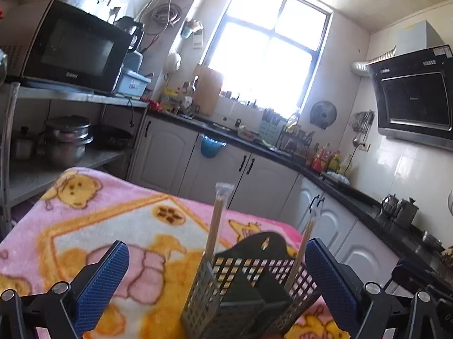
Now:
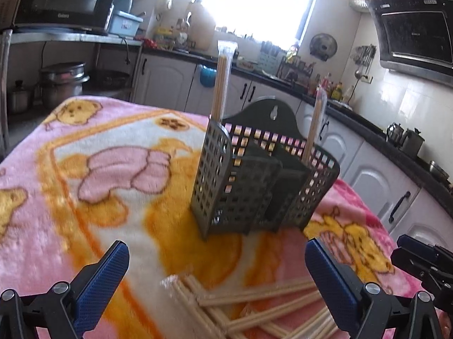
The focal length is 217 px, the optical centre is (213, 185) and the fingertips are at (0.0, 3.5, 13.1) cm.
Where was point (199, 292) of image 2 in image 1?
out of view
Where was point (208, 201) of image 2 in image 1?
[197, 325]
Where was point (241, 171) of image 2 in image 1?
[228, 311]
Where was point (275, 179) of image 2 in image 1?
[259, 312]
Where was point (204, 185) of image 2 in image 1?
[194, 309]
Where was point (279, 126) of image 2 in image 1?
[268, 254]
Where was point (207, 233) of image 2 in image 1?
out of view
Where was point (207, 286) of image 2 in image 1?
out of view
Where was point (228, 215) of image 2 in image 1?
[214, 335]
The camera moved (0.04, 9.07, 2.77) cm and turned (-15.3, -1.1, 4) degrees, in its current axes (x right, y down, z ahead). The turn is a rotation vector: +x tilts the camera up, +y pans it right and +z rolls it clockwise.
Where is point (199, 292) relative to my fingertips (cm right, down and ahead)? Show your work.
Same point in image 1: out of view, so can't triangulate
Depth ~ 18.2 cm
Right of the camera ~ -1.3 cm
Down from the camera ~ 10.0 cm
From the fingertips = (right, down, depth) - fingertips = (-1.3, 10.0, 18.2) - (0.0, 3.5, 13.1) = (-1.3, 6.5, 5.1) cm
Between the fingers? no
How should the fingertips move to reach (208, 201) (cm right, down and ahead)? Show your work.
Same point in image 1: (197, 325)
Lens distortion: too large to triangulate
Depth ~ 23.3 cm
Right of the camera = (x - centre x) * depth / focal length = (208 - 213) * 23.3 / 217 = -0.5 cm
Down from the camera = (y - centre y) * depth / focal length = (201 - 185) * 23.3 / 217 = 1.7 cm
From the fingertips = (right, down, depth) - fingertips = (-0.5, 1.7, 23.3) - (0.0, 3.5, 13.1) = (-0.5, -1.8, 10.2) cm
Between the fingers? no
